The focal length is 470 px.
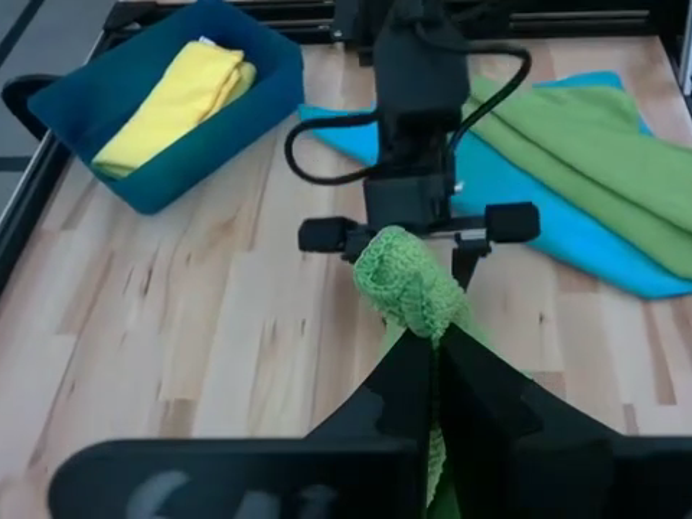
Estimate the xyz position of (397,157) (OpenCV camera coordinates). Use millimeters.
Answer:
(36, -71, 325)

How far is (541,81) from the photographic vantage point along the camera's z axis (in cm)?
55.5

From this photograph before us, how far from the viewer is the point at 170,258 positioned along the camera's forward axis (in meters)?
0.489

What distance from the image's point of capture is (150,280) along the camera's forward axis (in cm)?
47.8

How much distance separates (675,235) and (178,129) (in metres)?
0.516

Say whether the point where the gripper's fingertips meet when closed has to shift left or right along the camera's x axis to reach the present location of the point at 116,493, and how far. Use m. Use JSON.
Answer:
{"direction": "left", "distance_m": 0.038}

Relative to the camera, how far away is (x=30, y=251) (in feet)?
1.686

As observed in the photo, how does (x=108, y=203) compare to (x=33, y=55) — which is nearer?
(x=108, y=203)

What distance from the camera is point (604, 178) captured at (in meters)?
0.454

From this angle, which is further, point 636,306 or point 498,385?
point 636,306

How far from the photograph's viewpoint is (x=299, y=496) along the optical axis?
1.43 inches

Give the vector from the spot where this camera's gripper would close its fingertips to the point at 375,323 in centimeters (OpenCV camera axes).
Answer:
(0.8, 3.8, 31.7)

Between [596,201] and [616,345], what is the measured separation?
0.147 meters

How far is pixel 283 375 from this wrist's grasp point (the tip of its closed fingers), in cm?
32.3

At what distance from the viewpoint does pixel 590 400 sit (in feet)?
1.203

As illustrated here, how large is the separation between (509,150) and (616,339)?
0.729ft

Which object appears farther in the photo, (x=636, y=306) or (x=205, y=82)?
(x=205, y=82)

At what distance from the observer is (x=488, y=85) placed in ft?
1.806

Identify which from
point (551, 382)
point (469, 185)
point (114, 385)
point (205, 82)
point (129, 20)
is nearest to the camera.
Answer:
point (551, 382)

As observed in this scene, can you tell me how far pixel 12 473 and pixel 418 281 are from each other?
444 mm

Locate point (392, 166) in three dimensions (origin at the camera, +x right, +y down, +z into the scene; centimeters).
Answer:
(3.3, -6.5, 32.8)

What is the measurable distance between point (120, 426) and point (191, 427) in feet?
0.202

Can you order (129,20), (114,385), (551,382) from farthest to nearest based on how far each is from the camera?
(129,20)
(114,385)
(551,382)

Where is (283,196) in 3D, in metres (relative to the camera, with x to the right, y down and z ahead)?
(-0.066, -0.068, 0.512)

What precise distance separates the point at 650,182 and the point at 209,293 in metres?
0.454

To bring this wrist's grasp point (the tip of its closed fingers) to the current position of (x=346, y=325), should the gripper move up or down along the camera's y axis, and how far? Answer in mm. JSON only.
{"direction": "down", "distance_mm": 40}

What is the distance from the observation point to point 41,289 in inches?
19.21
